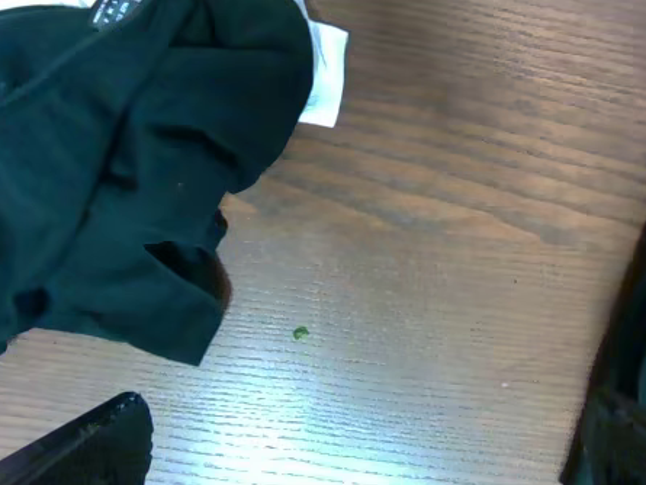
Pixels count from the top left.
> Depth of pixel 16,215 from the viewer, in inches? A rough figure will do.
8 in
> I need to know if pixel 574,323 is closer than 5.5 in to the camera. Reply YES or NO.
NO
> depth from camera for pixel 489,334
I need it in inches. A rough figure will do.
10 in
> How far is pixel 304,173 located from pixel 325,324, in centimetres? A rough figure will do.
8 cm
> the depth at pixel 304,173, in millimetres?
263 mm
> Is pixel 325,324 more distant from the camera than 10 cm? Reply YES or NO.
YES
